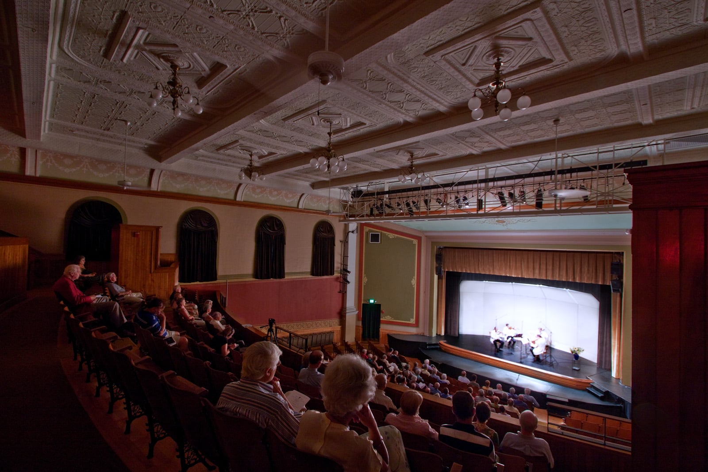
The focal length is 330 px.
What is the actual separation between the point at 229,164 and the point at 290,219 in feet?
9.62

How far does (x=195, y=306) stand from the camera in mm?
6887

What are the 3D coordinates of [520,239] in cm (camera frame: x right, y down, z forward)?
(563, 10, 1112)

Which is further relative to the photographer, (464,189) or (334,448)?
(464,189)

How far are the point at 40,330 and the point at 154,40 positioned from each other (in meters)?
4.27

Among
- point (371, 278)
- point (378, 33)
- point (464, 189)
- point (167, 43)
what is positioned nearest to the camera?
point (378, 33)

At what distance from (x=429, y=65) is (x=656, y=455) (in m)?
3.70

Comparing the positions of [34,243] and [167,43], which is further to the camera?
[34,243]

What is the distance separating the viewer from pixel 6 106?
4809 millimetres

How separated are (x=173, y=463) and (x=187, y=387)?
1.85 ft

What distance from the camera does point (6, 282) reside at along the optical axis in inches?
214

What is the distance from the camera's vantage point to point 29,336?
4312 millimetres

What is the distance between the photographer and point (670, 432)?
1.76 meters

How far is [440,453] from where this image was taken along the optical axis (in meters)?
2.19

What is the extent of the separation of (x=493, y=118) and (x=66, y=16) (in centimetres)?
480

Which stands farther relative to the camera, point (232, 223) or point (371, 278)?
point (371, 278)

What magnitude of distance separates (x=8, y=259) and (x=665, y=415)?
8243 millimetres

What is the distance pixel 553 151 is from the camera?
19.9 ft

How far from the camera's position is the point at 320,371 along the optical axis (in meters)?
4.08

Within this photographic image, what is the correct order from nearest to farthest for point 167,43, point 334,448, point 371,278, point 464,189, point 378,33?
point 334,448
point 378,33
point 167,43
point 464,189
point 371,278

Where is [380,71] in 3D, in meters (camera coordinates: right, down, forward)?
(0.31, -1.88, 3.78)

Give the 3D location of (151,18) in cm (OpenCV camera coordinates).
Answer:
(-183, -198, 299)

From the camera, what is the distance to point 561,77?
12.6 ft
